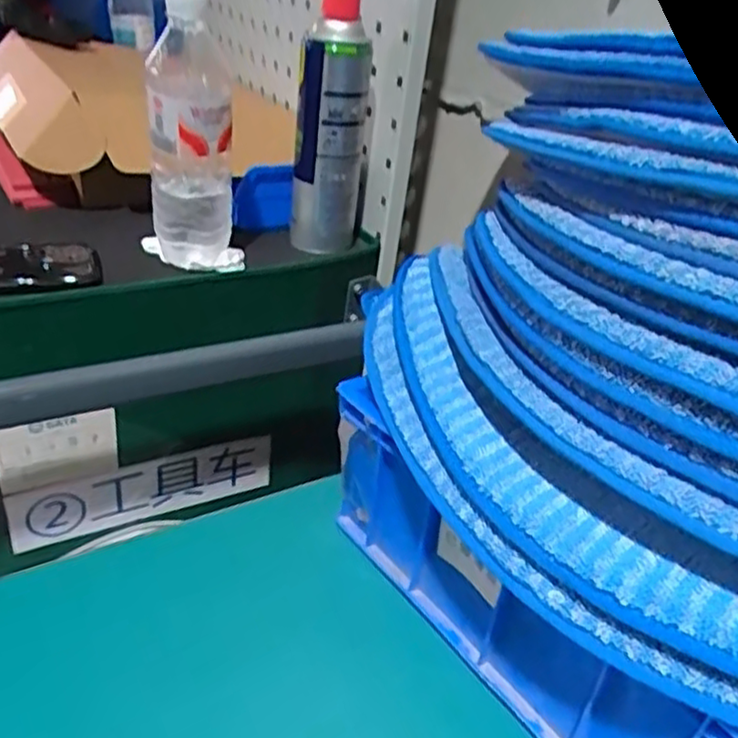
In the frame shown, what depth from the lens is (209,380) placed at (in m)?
0.599

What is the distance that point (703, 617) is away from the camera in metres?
0.301

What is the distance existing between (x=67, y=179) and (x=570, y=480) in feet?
1.890

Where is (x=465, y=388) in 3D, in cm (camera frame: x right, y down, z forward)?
(6.0, 1.2, 44.4)

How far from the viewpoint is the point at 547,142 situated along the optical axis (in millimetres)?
422

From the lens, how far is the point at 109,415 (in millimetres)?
638

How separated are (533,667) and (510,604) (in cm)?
4.5

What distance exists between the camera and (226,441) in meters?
0.734

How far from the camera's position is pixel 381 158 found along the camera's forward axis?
743 millimetres

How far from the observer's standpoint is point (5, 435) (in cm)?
59.7

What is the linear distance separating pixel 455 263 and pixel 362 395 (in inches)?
4.71

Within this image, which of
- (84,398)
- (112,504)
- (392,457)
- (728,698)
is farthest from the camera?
(112,504)

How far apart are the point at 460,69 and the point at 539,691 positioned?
0.624m

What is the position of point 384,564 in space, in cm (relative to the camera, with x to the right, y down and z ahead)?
(1.2, 14.5, 52.6)

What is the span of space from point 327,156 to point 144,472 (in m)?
0.355

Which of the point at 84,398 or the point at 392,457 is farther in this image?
the point at 84,398

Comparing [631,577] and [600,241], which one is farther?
[600,241]

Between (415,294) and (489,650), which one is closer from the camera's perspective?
(489,650)

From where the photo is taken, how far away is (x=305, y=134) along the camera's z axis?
2.171 feet

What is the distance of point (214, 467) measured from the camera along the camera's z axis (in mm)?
744

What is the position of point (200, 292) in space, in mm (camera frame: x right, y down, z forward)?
(-150, -69, 634)

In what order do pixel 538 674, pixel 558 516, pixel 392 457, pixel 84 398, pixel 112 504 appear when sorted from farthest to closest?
pixel 112 504 > pixel 84 398 > pixel 392 457 > pixel 538 674 > pixel 558 516

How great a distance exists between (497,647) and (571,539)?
0.139 meters
